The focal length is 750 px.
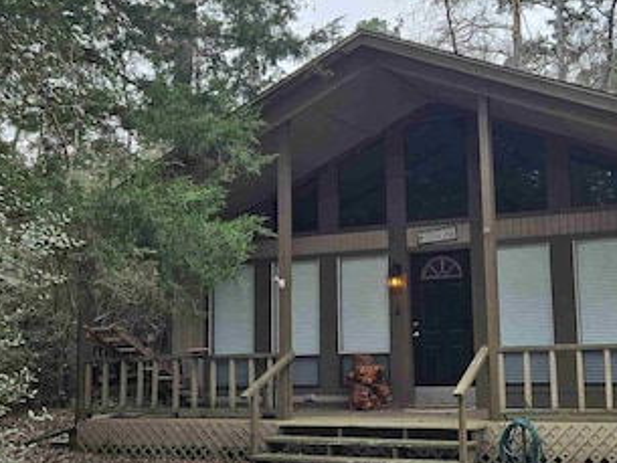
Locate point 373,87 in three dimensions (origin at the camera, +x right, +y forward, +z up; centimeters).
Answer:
(86, 979, 187)

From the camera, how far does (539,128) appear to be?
374 inches

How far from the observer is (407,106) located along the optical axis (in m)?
10.4

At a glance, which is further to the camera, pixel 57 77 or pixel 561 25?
pixel 561 25

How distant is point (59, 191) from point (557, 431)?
5.33 meters

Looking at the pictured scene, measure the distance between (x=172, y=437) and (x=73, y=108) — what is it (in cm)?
455

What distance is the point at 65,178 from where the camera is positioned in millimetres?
6930

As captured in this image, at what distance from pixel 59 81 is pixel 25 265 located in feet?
12.2

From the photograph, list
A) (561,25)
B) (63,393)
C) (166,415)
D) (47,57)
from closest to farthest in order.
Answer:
1. (47,57)
2. (166,415)
3. (63,393)
4. (561,25)

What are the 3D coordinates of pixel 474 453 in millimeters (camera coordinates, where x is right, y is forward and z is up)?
(1749, 7752, -2339)

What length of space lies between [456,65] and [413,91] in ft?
5.60

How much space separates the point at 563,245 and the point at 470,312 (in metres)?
1.57

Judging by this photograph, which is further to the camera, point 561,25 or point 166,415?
point 561,25

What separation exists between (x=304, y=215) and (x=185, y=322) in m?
2.33

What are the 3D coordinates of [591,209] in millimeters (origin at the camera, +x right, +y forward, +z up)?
(3574, 9135, 283)

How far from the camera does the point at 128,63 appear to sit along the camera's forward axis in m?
8.25

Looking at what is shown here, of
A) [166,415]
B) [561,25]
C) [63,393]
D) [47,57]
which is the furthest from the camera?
[561,25]

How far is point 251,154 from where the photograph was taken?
28.0 feet

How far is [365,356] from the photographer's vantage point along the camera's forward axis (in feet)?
33.9

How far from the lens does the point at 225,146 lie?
8188 millimetres

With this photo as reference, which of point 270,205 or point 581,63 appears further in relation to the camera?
point 581,63

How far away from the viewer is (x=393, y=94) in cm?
1008

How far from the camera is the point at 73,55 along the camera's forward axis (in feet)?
23.2
